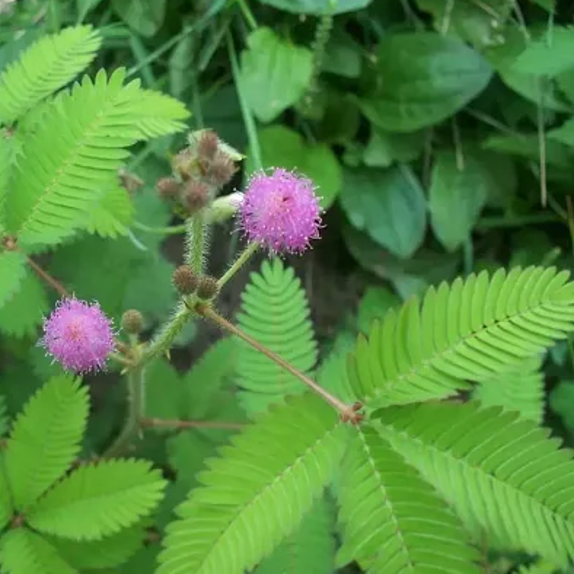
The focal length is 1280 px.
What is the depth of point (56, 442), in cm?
26.3
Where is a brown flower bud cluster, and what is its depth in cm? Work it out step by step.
Location: (197, 174)
Edge pixels: (175, 204), (220, 142)
Span in pixels = √((220 − 175)² + (204 − 142)²) = 77 px
Actual span ≈ 1.4 cm
Depth = focal length × actual span ÷ span in pixels = 1280 × 1.4 ÷ 77 = 23.3 cm
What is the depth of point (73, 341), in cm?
22.7
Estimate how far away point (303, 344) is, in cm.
26.9
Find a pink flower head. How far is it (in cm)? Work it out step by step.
Location: (280, 211)
Edge pixels: (255, 174), (306, 248)
Span in pixels = √((306 − 255)² + (248 − 174)²) = 90 px
Actual span ≈ 1.6 cm
Depth = focal length × actual span ÷ span in pixels = 1280 × 1.6 ÷ 90 = 22.8 cm
